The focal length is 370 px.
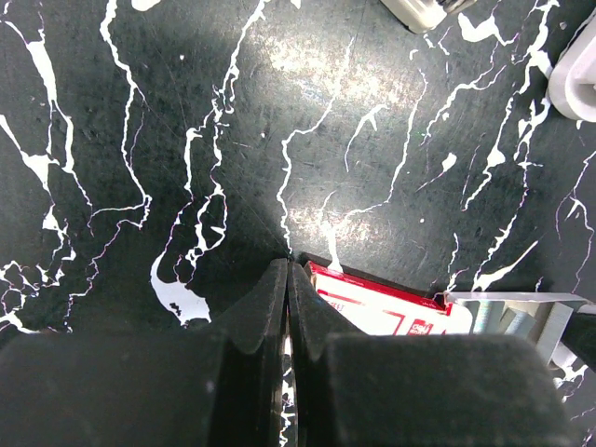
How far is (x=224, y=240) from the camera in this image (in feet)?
0.467

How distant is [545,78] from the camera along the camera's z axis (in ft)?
0.461

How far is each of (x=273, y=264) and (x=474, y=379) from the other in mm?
103

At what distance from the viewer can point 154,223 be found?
0.443ft

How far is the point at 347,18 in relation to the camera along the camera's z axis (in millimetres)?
121

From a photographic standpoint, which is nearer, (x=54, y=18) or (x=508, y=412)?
(x=508, y=412)

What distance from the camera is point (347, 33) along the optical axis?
0.123 m

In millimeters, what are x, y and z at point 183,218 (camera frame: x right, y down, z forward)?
(-40, -3, 136)

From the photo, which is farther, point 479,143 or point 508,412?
point 479,143

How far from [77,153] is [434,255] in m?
0.146

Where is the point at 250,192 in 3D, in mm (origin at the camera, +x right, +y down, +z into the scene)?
(-15, -13, 137)

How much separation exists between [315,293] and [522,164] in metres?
0.112

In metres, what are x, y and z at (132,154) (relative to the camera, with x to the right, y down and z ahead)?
(-0.055, -0.025, 0.125)

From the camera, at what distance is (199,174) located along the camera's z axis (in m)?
0.132

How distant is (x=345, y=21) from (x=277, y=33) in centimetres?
2.3

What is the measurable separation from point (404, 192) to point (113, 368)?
5.19 inches

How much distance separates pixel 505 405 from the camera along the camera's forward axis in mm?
33

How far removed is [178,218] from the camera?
136 millimetres

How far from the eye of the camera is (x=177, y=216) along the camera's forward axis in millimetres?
136

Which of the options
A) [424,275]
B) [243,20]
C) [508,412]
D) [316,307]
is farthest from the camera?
[424,275]

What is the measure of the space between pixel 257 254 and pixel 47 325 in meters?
0.087

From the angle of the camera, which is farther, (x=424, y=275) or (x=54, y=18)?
(x=424, y=275)

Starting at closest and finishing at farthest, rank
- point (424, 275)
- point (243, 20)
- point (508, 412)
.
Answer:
point (508, 412) → point (243, 20) → point (424, 275)
